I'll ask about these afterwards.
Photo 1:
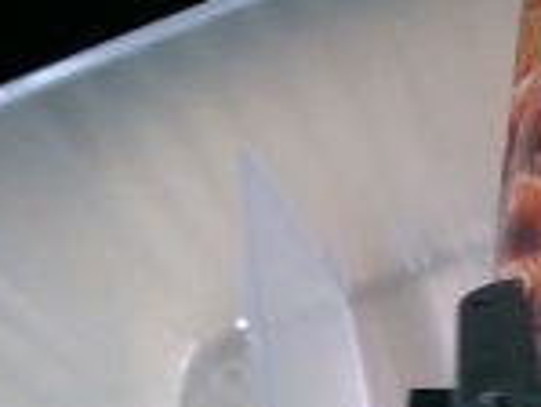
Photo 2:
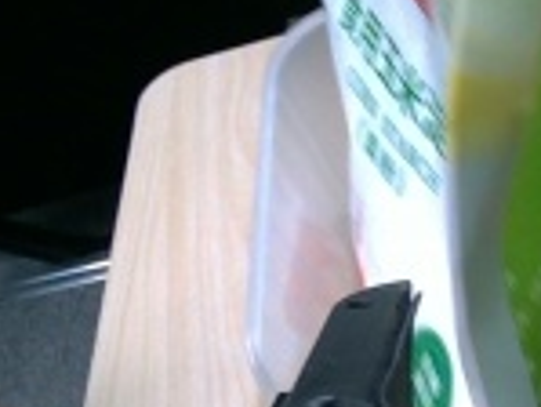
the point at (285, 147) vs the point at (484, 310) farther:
the point at (285, 147)
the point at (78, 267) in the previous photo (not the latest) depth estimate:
20 centimetres
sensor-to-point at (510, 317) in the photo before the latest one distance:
9 centimetres
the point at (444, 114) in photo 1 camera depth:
19 centimetres
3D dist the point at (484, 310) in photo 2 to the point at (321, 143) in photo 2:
10 centimetres
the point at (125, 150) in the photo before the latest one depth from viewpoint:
19 centimetres
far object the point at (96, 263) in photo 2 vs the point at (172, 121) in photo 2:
the point at (96, 263) in photo 2
